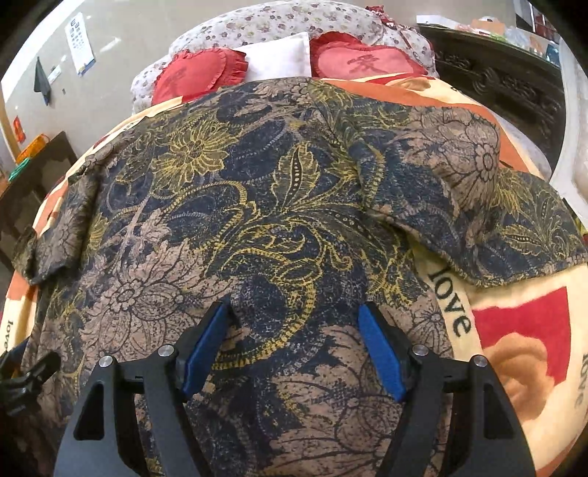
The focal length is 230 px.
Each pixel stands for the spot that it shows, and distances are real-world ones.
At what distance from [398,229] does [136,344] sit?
173 mm

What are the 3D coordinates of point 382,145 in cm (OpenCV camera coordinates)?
(5.9, -6.8, 13.4)

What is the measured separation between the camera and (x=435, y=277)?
12.9cm

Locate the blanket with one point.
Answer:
[515, 330]

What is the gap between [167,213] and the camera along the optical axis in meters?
0.164

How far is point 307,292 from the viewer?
113 millimetres

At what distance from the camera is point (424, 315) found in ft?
0.326

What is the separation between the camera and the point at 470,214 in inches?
4.82

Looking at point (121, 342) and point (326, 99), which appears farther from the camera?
point (326, 99)

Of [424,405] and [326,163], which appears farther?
[326,163]

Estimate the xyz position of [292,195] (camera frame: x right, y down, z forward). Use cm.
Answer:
(-0.1, -3.5, 14.9)

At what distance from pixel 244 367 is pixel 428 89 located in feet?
1.533

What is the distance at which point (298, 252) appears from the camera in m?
0.127

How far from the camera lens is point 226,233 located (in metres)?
0.141

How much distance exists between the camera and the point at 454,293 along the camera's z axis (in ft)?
0.402

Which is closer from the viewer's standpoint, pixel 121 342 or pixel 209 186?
pixel 121 342

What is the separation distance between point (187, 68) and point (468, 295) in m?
0.854

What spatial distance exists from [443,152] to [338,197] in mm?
79
